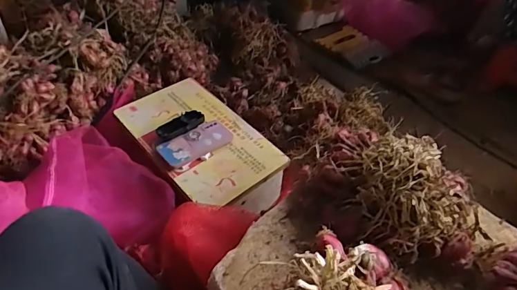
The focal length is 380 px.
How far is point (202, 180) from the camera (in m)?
0.86
